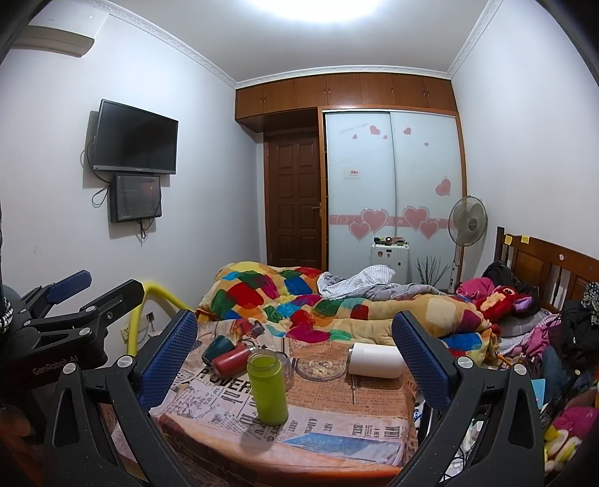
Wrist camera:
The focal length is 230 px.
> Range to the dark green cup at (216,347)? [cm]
The camera is 57.0 centimetres from the dark green cup at (216,347).
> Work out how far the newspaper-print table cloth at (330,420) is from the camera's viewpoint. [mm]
Estimated at 382 millimetres.
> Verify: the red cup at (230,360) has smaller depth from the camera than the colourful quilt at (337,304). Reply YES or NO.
YES
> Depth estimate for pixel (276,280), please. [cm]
Roughly 127.5 centimetres.
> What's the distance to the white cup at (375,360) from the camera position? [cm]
47.0 centimetres.
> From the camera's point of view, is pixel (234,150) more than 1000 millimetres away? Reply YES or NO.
YES
